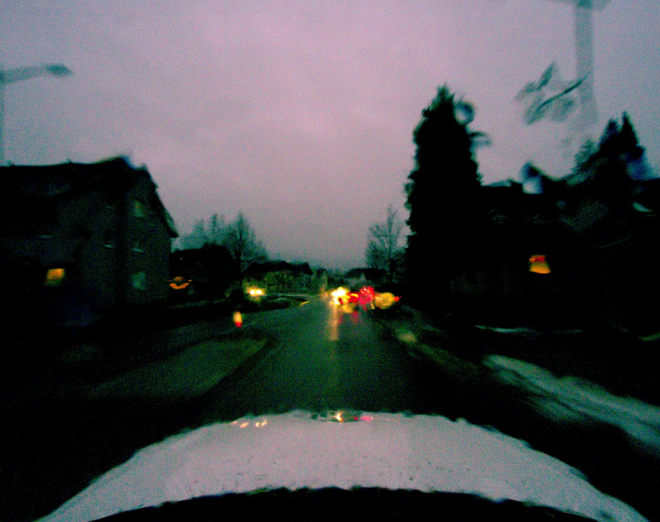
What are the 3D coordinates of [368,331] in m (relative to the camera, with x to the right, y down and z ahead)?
(1.34, 2.41, 11.21)

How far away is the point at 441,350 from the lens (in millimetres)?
7535

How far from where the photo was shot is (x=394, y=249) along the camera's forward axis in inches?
715

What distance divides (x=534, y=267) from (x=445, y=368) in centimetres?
1367

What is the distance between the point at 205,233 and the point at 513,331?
72.1ft

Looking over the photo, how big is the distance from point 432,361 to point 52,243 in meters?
22.1

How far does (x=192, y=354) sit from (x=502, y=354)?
22.5 feet

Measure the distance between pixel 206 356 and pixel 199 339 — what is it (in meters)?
2.27

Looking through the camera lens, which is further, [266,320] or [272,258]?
[272,258]

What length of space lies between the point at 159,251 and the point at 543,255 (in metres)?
29.7

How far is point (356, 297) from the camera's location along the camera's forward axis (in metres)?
26.5

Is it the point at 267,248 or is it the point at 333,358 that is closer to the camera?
the point at 333,358

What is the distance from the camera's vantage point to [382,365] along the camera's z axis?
21.0 ft

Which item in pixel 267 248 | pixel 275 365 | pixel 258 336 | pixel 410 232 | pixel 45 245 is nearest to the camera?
pixel 275 365

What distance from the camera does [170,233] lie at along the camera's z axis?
32047 millimetres

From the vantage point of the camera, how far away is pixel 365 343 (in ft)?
29.3

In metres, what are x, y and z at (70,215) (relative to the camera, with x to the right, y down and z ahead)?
(-15.53, -2.68, 20.09)

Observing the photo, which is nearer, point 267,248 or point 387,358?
point 387,358

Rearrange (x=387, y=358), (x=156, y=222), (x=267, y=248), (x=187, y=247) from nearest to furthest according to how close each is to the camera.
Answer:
(x=387, y=358), (x=187, y=247), (x=156, y=222), (x=267, y=248)

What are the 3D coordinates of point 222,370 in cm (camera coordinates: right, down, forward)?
(-204, 203, 611)

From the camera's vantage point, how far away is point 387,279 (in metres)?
18.1

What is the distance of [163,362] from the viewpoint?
677 centimetres

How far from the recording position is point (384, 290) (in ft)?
69.3
